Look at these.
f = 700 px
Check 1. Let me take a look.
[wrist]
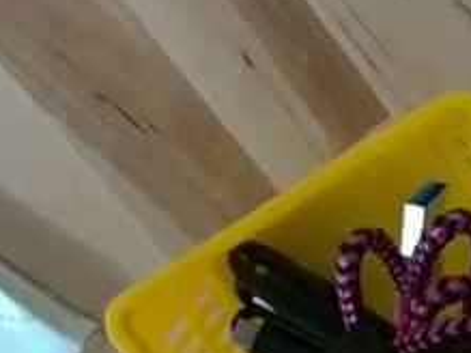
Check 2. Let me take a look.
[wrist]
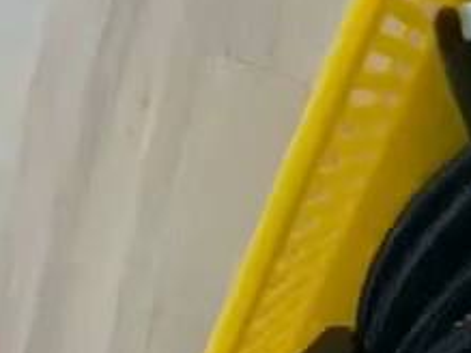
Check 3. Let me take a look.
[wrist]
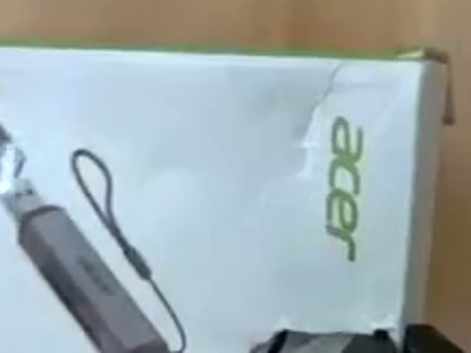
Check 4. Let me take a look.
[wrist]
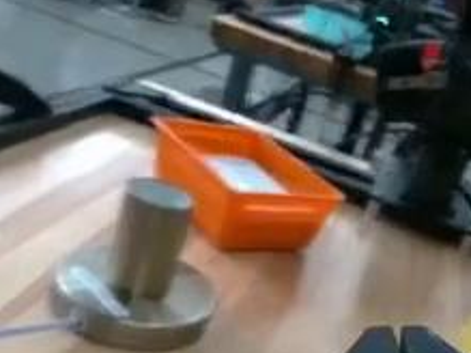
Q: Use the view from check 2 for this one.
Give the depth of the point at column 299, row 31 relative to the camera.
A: 18.0 centimeters.
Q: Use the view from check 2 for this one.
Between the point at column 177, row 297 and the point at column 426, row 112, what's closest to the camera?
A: The point at column 426, row 112.
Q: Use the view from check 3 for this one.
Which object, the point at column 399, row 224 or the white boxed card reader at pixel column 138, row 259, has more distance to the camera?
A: The white boxed card reader at pixel column 138, row 259.
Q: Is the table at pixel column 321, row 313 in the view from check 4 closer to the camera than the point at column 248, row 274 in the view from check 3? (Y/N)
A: N.
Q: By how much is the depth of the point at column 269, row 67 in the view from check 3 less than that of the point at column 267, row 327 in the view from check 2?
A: 3.4 centimeters.
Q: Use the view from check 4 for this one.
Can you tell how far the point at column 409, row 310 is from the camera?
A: 54.9 centimeters.
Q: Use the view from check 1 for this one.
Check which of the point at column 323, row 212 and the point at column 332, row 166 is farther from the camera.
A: The point at column 323, row 212.
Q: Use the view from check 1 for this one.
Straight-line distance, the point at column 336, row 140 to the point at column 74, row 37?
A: 8.8 centimeters.
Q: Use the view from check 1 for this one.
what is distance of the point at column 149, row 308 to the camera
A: 19.1 centimeters.
